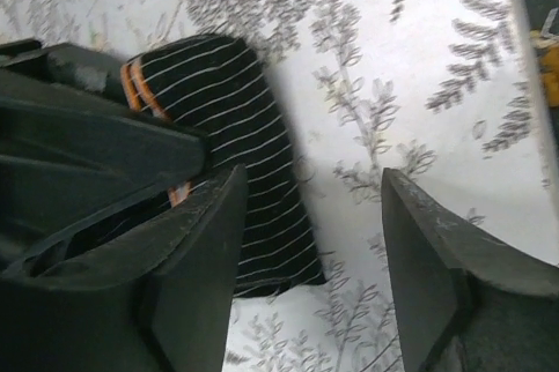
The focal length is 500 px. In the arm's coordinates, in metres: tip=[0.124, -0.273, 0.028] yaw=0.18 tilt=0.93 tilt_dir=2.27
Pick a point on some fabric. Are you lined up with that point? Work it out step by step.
Fabric: pixel (196, 82)
Spot straight below the gripper: (344, 168)
Gap right in the image ≈ -0.040 m
Gap up in the image ≈ 0.029 m
Image right, in the arm's axes = (cos(yaw), sin(yaw)) = (cos(0.18), sin(0.18)) = (0.984, 0.179)
Image up, in the arm's axes = (-sin(yaw), cos(yaw)) = (-0.179, 0.984)
Move = gap right × image right + gap up × image up = -0.040 × (0.984, 0.179) + 0.029 × (-0.179, 0.984) = (-0.045, 0.021) m
Goal = tip + move = (0.124, -0.273) + (-0.045, 0.021) = (0.079, -0.252) m
Length of the move = √((-0.045)² + 0.021²) = 0.050 m
Lined up (within 0.02 m)? 0.050 ≥ 0.02, so no
